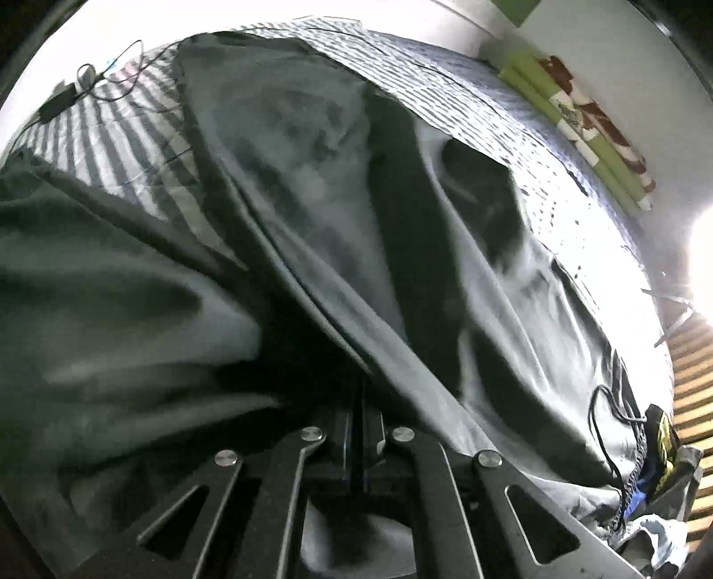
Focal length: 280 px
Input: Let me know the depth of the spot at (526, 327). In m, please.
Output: 0.170 m.
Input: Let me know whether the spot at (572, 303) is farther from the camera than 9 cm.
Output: Yes.
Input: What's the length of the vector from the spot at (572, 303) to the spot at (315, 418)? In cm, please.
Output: 25.5 cm.
